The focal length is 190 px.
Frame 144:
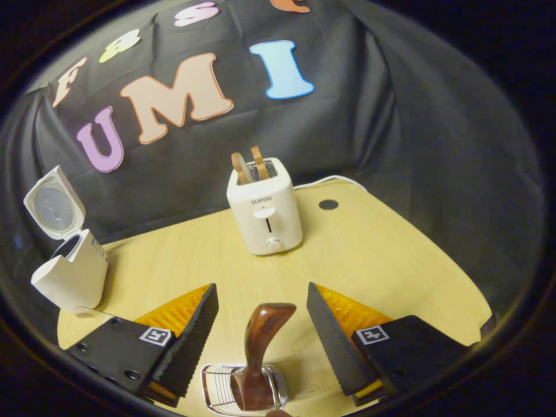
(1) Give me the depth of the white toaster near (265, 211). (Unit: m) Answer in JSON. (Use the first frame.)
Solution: {"estimate_m": 0.325}
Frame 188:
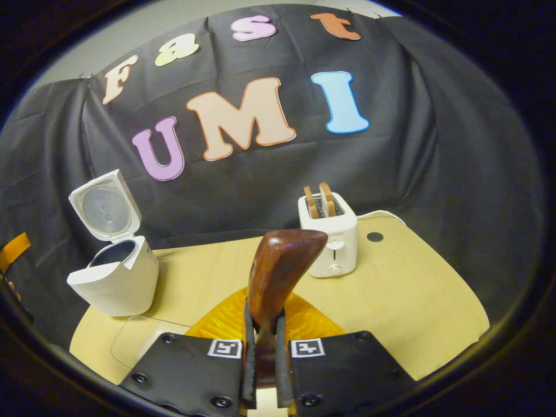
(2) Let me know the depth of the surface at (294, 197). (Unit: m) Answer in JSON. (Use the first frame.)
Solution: {"estimate_m": 0.344}
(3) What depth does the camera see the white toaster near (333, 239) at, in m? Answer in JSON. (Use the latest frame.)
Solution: {"estimate_m": 0.380}
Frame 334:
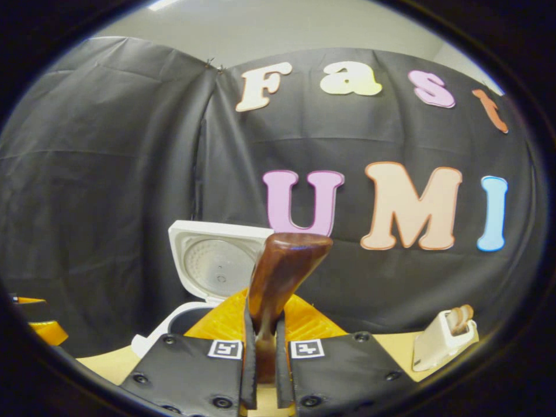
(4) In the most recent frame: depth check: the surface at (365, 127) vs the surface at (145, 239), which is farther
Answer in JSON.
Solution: {"estimate": "surface at (145, 239)"}
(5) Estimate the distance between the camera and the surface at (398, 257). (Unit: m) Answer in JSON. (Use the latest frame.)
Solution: {"estimate_m": 0.500}
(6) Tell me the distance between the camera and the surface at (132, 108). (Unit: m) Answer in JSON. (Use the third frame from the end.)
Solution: {"estimate_m": 0.426}
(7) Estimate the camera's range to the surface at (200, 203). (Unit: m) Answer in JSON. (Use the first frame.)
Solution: {"estimate_m": 0.696}
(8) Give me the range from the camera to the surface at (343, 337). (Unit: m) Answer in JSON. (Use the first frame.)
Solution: {"estimate_m": 0.068}
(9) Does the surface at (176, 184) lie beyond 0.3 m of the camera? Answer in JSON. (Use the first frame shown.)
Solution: {"estimate": true}
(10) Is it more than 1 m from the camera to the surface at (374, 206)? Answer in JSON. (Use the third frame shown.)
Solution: {"estimate": false}
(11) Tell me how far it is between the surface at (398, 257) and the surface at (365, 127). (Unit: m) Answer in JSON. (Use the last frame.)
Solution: {"estimate_m": 0.498}
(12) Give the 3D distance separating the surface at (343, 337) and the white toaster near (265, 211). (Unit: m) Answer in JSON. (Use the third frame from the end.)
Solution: {"estimate_m": 0.271}
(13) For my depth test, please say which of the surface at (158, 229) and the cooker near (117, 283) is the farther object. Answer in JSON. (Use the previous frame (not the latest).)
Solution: {"estimate": "surface at (158, 229)"}
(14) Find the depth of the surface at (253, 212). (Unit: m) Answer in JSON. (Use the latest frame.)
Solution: {"estimate_m": 0.730}
